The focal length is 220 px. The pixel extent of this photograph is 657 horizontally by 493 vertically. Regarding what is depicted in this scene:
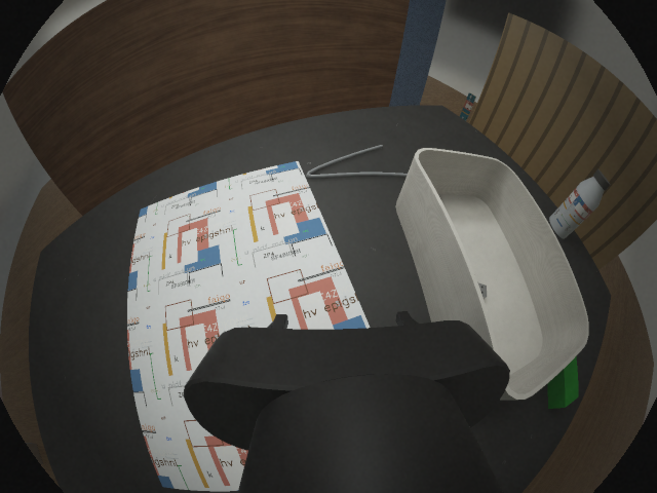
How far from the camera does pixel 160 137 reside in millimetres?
347

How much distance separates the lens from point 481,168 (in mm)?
200

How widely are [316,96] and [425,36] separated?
1.232 metres

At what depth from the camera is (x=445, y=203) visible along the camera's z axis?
0.226m

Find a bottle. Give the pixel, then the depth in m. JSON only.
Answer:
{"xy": [573, 207], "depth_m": 0.184}

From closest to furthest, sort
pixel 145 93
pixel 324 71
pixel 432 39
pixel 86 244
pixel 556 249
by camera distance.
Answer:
pixel 556 249 → pixel 86 244 → pixel 145 93 → pixel 324 71 → pixel 432 39

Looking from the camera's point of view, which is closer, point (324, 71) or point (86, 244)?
point (86, 244)

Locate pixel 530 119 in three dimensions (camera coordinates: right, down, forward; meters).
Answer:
(0.521, -0.327, 0.345)

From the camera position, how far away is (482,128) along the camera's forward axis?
0.497 m

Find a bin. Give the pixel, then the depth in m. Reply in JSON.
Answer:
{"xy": [499, 262], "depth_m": 0.189}

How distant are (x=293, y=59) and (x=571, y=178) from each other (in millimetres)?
719

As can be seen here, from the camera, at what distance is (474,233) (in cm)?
20.6

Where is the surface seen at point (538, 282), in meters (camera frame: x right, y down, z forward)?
(0.216, 0.038, 0.158)

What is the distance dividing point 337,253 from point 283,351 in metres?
0.126

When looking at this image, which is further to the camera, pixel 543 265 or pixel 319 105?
pixel 319 105

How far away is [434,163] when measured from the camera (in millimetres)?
193

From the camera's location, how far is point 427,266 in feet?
0.542

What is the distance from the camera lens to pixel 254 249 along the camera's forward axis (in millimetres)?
188

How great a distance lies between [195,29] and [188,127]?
0.709 feet
